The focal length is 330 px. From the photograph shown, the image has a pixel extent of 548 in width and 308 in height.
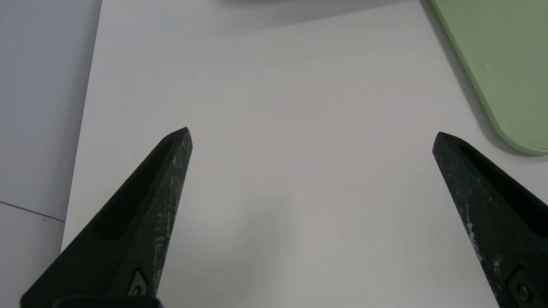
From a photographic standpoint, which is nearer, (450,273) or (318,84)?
(450,273)

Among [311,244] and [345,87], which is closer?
[311,244]

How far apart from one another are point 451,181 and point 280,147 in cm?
22.1

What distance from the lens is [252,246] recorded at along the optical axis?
28.5cm

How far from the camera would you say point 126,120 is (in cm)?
36.9

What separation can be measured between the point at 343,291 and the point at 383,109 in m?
0.175

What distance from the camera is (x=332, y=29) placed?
0.379m

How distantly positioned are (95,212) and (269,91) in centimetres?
21.3

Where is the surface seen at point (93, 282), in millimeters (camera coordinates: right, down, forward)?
(-35, 25, 65)

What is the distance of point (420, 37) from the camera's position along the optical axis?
353 millimetres

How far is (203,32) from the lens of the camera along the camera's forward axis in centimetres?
41.1

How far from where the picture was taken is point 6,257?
0.919ft

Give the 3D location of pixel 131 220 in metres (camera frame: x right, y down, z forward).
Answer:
(-0.034, 0.016, 0.080)

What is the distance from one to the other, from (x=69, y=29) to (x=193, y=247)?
0.319 meters

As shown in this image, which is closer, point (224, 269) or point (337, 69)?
point (224, 269)

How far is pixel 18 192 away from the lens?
301mm

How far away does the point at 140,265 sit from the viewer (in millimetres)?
78

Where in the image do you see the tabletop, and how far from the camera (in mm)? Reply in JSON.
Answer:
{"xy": [307, 194], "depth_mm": 297}
